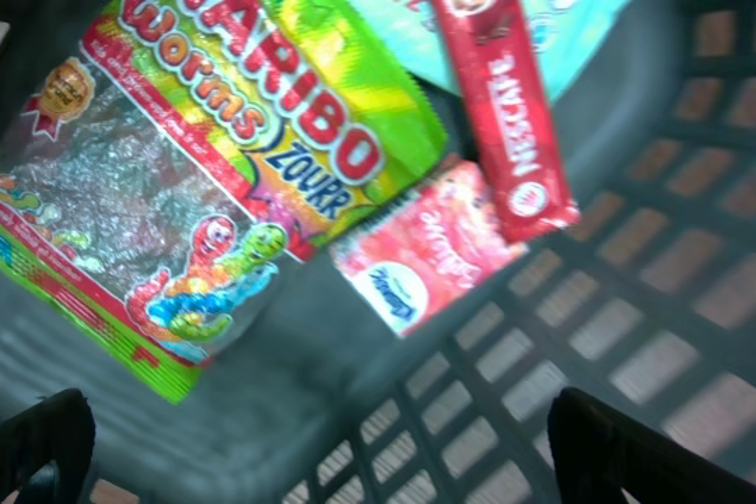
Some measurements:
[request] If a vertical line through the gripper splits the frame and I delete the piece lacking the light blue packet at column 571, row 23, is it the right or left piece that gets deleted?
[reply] left
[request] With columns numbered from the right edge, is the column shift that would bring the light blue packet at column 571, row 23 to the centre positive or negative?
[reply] positive
